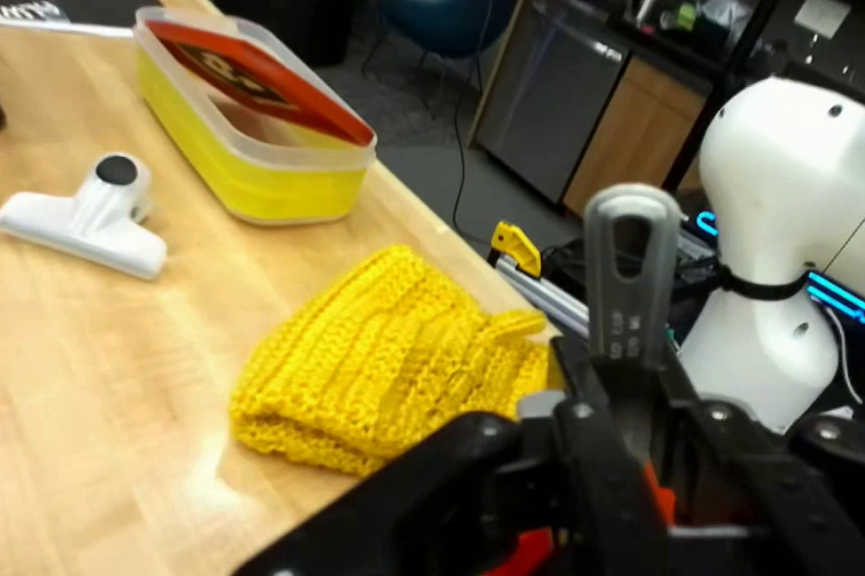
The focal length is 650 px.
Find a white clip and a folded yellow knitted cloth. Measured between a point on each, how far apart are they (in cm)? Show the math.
White clip: at (91, 216), depth ≈ 37.6 cm
Folded yellow knitted cloth: at (392, 373), depth ≈ 34.3 cm
Offset in the image plane ≈ 19.9 cm
Depth offset = 37.6 - 34.3 = 3.3 cm
Straight-line distance = √(offset in the image plane² + depth offset²) = √(19.9² + 3.3²) = 20.2 cm
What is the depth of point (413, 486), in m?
0.102
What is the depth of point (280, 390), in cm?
30.5
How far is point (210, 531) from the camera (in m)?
0.284
